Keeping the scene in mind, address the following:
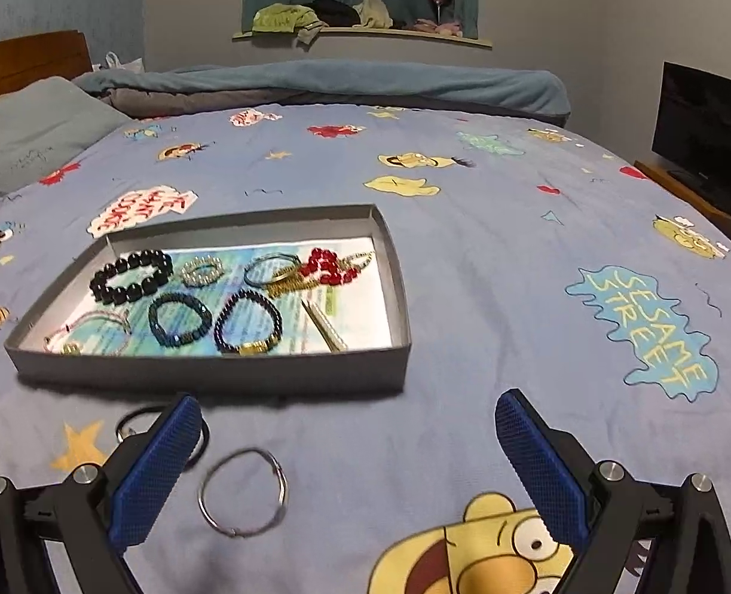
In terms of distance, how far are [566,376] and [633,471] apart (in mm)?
81

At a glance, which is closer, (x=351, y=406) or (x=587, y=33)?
(x=351, y=406)

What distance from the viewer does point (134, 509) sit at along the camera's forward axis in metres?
0.058

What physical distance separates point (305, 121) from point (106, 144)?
0.542 metres

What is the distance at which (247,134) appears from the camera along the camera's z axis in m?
0.748

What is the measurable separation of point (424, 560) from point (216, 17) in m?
2.620

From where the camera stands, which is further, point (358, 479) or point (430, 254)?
point (430, 254)

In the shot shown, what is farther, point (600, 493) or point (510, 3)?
point (510, 3)

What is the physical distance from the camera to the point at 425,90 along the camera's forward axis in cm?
104.5

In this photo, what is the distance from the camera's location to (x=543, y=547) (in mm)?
128

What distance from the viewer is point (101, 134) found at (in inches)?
32.78

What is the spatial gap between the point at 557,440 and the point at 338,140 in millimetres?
708

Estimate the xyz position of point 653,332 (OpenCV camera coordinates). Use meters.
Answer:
(0.250, 0.031, 0.245)

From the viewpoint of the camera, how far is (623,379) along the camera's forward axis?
208mm

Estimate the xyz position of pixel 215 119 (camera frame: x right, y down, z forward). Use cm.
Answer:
(-41.7, -50.1, 88.9)

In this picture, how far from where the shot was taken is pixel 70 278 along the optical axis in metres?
0.268

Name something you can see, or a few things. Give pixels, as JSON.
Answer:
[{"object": "thin metal ring", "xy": [243, 492]}]

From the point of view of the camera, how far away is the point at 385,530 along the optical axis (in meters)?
0.142
